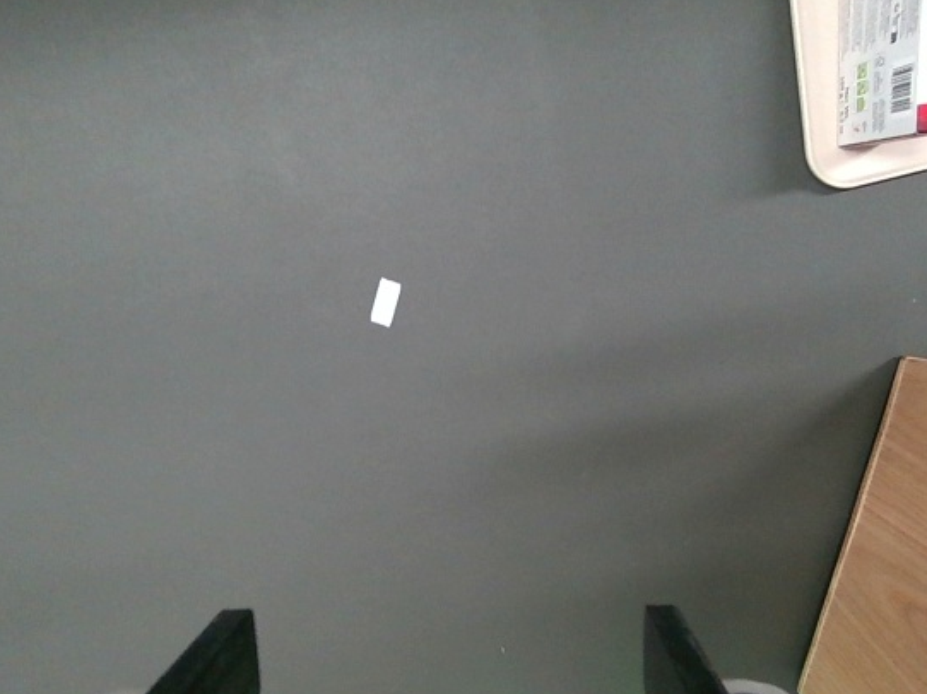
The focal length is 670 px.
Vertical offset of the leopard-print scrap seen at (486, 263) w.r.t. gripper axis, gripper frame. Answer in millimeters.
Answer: This image doesn't seem to have a leopard-print scrap in it.
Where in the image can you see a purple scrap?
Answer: I'd need a view that shows the purple scrap, and this one doesn't.
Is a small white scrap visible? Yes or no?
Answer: yes
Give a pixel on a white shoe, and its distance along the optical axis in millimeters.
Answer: I can't tell, because I don't see any white shoe.
